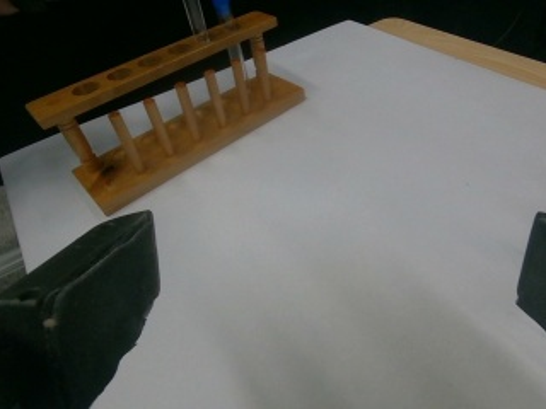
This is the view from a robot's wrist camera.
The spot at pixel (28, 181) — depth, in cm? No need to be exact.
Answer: 38 centimetres.
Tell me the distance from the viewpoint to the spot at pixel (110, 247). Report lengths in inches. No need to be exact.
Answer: 3 inches.
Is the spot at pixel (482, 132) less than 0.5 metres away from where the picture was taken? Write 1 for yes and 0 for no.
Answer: 1
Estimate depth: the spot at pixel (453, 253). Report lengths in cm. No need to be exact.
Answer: 25 centimetres.
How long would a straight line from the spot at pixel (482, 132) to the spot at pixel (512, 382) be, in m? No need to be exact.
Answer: 0.23 metres.
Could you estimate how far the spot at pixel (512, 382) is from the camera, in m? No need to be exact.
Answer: 0.19 metres.
